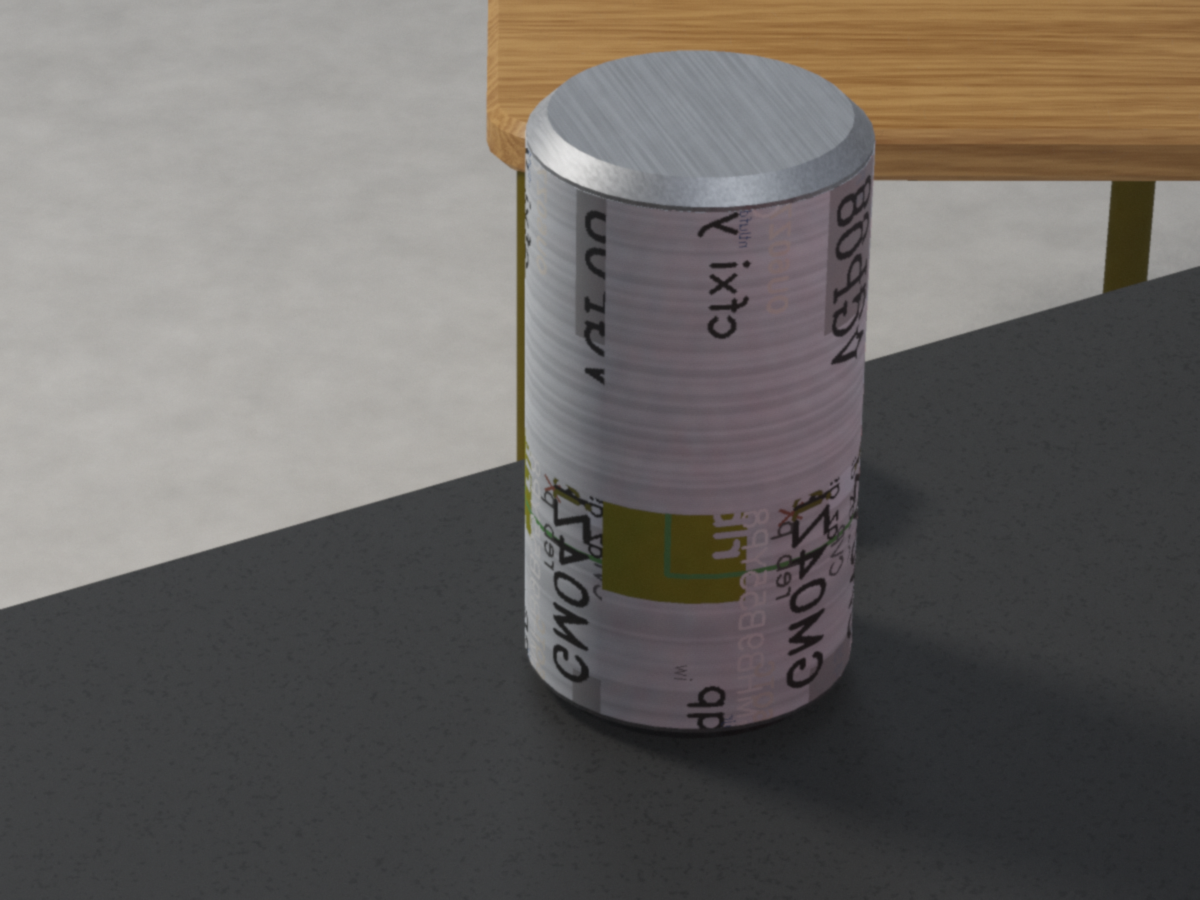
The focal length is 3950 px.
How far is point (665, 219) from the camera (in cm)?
72.0
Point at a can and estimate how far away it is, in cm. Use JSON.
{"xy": [694, 388], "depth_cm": 73.6}
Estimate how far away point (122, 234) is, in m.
2.991
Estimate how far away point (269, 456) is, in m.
2.695
